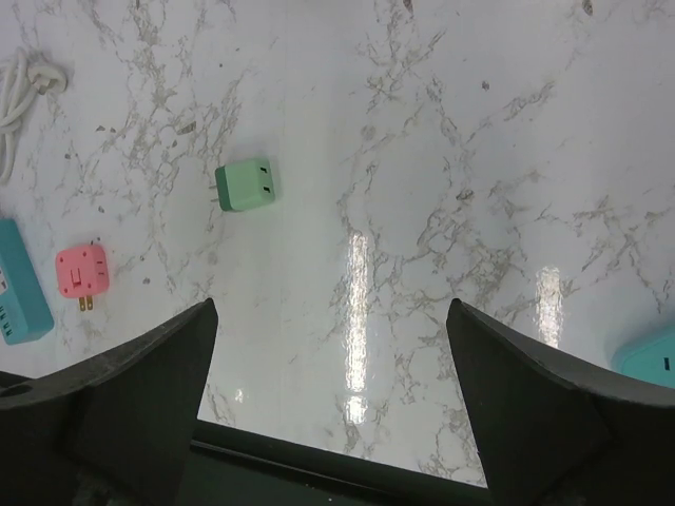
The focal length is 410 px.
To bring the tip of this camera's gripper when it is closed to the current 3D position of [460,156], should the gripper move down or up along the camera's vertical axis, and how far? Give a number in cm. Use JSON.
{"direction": "up", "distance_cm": 9.6}

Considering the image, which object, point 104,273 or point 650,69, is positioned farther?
point 104,273

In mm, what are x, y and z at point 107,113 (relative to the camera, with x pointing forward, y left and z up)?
(460, 257, 159)

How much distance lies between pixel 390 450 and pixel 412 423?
0.107 ft

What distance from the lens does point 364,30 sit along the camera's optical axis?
1.130 ft

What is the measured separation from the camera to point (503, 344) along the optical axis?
10.0 cm

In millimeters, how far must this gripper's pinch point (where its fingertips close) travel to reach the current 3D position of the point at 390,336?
206

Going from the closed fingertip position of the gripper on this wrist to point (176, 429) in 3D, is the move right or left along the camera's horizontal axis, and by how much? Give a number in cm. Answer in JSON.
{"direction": "left", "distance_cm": 4.2}

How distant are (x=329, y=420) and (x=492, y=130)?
278 mm

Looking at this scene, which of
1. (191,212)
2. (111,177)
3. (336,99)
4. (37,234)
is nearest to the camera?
(336,99)

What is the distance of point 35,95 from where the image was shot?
1.660 feet

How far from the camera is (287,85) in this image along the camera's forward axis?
373 mm

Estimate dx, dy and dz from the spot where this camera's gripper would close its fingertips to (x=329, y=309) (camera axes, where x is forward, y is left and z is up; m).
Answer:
(0.215, 0.003, -0.028)

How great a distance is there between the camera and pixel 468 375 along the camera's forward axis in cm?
12.6

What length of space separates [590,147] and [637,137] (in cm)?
2.8

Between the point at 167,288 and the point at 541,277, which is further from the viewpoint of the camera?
the point at 167,288

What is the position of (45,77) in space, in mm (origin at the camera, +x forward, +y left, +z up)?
(495, 352, 214)

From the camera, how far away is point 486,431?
112mm

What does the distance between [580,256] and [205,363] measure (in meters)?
0.267

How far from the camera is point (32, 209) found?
0.515 metres

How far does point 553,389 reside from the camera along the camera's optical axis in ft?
0.253

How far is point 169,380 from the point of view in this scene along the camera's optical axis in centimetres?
10.9

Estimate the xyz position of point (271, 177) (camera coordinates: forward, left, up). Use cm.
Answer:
(37.9, 5.9, 7.0)

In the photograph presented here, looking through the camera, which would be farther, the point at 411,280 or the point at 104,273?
the point at 104,273

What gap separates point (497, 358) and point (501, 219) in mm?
228

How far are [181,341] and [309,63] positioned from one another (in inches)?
12.35

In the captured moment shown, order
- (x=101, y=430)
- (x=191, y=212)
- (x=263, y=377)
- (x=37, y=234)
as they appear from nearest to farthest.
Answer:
(x=101, y=430) → (x=263, y=377) → (x=191, y=212) → (x=37, y=234)
